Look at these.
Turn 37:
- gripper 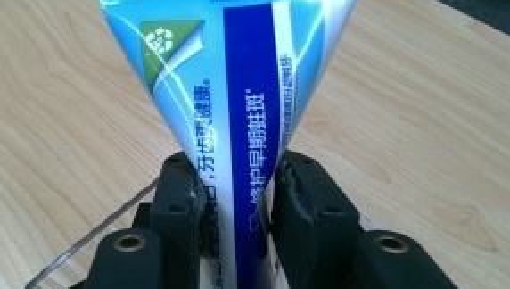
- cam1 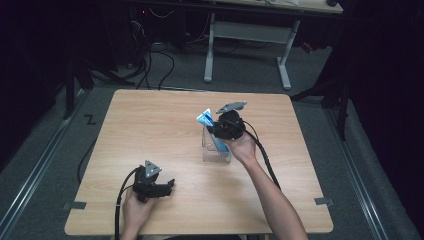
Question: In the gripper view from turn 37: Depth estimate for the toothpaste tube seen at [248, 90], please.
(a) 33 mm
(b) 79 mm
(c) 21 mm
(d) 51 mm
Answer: (b) 79 mm

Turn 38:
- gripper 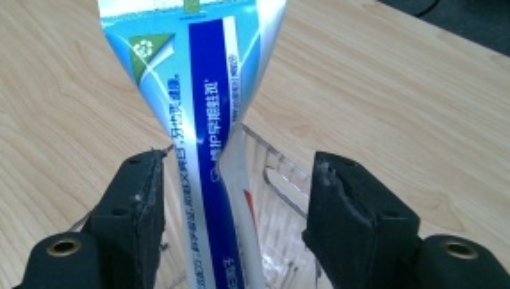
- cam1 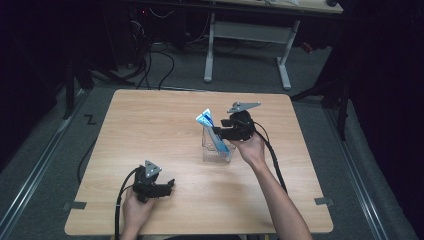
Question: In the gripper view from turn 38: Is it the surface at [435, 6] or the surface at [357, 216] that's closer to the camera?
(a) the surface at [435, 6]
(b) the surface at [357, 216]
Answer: (b) the surface at [357, 216]

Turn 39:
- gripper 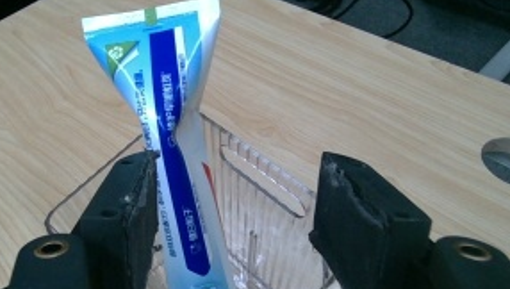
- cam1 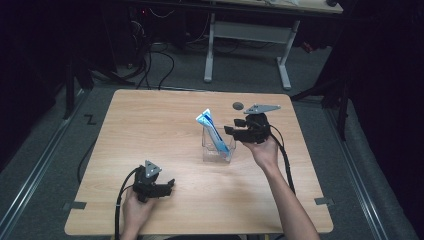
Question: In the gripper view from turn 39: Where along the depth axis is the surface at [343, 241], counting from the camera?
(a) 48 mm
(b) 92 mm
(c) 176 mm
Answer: (b) 92 mm

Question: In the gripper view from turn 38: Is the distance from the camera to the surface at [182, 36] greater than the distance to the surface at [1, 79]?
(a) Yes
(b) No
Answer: (b) No

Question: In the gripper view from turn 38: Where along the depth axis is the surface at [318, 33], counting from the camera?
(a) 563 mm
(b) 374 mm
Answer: (b) 374 mm

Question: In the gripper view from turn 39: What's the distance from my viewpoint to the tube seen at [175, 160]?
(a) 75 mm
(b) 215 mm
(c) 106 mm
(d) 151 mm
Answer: (d) 151 mm

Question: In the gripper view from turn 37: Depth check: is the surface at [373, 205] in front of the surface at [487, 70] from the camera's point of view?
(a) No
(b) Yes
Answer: (b) Yes

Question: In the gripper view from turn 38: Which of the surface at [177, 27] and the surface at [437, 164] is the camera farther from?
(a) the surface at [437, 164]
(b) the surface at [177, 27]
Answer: (a) the surface at [437, 164]

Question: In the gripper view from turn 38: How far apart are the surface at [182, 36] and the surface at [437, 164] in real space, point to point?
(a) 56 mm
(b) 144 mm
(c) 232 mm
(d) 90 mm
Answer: (c) 232 mm

